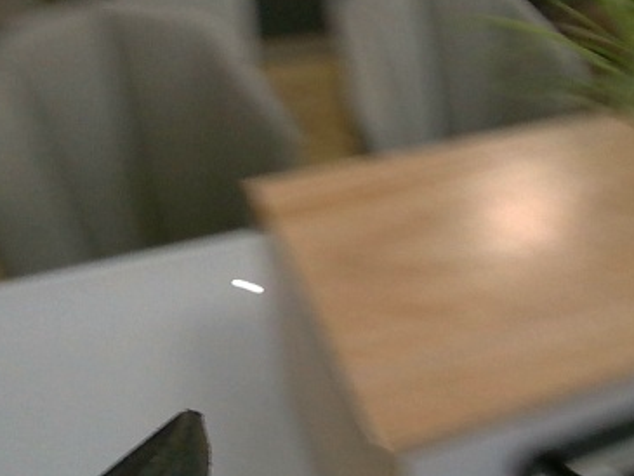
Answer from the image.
From this vantage point, how far off is pixel (250, 85)?
A) 106.9 cm
B) 28.5 cm
C) 44.3 cm
D) 68.8 cm
Answer: A)
From this vantage point, how far off is pixel (332, 336)?
A) 37.4 cm
B) 19.0 cm
C) 26.6 cm
Answer: A)
From this vantage point, how far off is pixel (25, 101)?
A) 363.3 cm
B) 187.5 cm
C) 703.9 cm
D) 96.7 cm
Answer: D)
